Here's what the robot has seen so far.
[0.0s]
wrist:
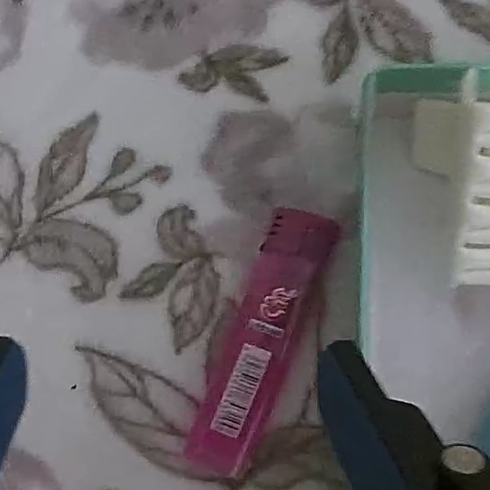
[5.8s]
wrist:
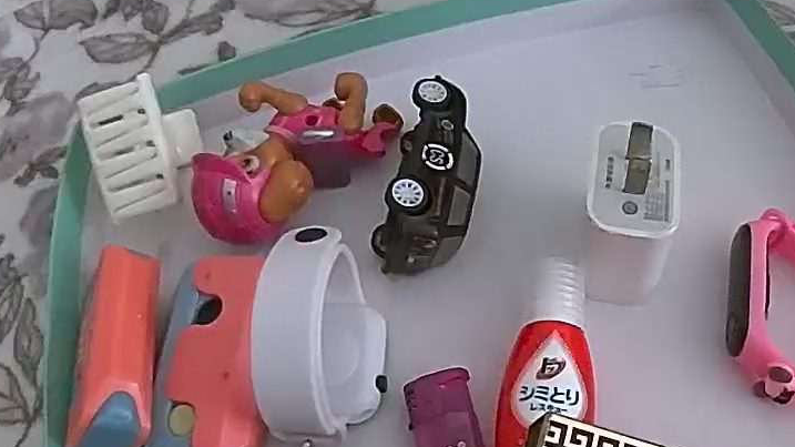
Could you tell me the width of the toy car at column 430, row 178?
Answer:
Around 2.6cm.
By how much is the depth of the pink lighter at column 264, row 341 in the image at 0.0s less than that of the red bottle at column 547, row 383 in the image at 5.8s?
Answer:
3.5cm.
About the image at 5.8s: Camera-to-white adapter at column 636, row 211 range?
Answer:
Around 18.3cm.
